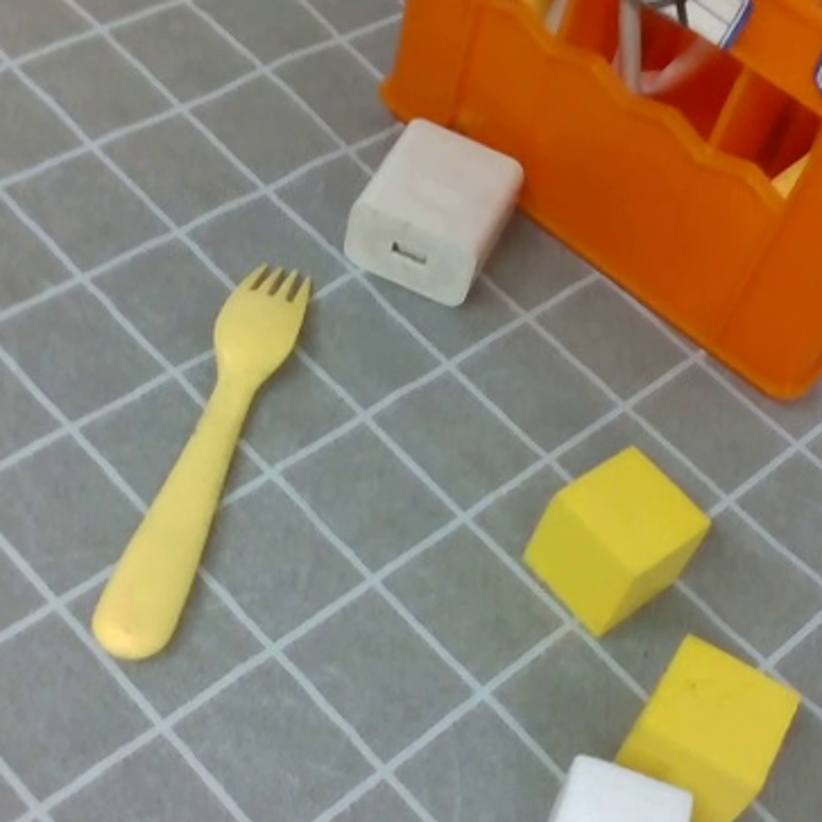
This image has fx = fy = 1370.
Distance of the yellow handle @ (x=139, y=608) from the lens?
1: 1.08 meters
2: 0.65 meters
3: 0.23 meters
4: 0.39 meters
4: 0.39 meters

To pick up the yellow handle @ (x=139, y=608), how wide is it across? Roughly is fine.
0.02 meters

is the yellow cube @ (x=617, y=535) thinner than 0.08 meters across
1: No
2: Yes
2: Yes

